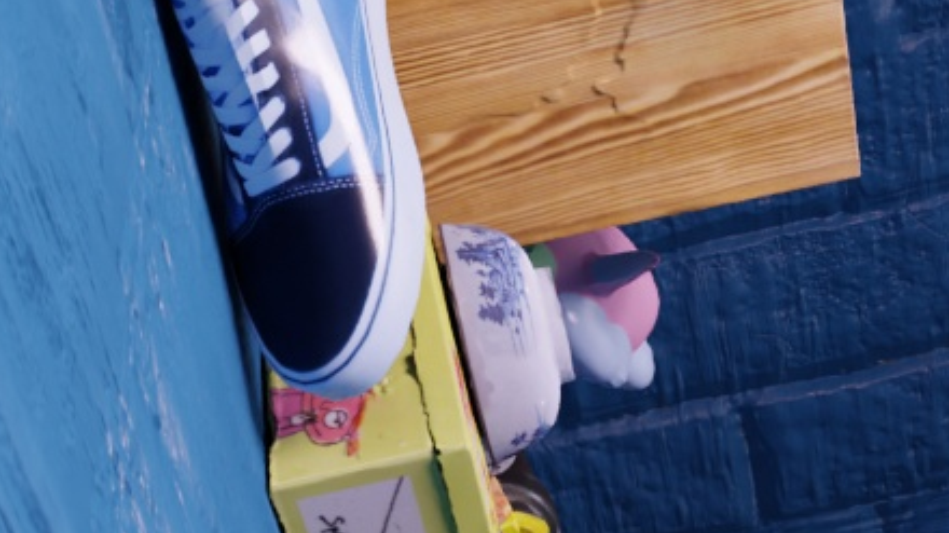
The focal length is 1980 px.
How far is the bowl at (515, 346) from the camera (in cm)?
89.3
